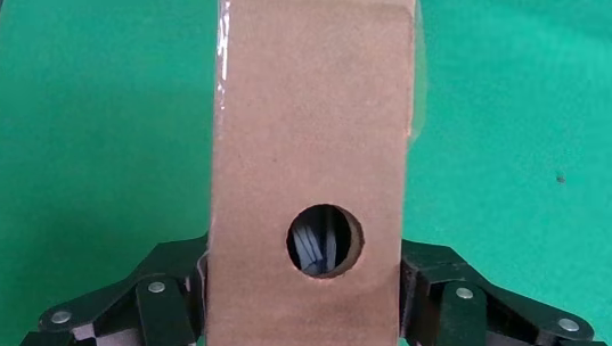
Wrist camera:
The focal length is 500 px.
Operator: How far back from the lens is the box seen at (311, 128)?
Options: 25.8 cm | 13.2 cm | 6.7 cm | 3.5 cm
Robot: 13.2 cm
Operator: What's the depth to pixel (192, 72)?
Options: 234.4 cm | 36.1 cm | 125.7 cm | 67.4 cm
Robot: 36.1 cm
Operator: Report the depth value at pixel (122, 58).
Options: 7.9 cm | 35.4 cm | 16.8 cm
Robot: 35.4 cm
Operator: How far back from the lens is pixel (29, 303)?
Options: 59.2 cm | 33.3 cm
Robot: 33.3 cm
